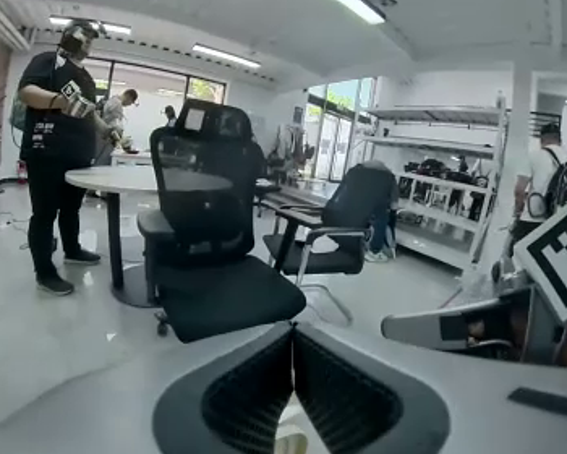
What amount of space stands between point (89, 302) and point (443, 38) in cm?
429.7

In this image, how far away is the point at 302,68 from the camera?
3869 mm

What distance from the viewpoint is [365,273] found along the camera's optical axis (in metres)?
2.227

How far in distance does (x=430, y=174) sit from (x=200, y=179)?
8.569 ft

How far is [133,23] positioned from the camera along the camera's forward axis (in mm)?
2572

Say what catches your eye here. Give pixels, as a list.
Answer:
- standing person (57, 172)

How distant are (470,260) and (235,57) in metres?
4.292

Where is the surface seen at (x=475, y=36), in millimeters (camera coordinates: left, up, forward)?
(-2267, 2193, 1905)

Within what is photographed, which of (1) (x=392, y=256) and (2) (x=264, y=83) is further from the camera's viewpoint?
(2) (x=264, y=83)

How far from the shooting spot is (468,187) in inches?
82.18

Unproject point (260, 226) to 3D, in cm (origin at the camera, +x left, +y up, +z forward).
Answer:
(30.8, 0.9, 318.1)

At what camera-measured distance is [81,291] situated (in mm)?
1272

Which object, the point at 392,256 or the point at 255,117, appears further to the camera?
the point at 255,117

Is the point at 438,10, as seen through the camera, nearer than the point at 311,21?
Yes

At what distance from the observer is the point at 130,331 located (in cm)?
109.8

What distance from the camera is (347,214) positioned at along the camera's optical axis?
1.398m

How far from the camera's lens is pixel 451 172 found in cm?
235.1

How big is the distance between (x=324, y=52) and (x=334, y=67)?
581mm
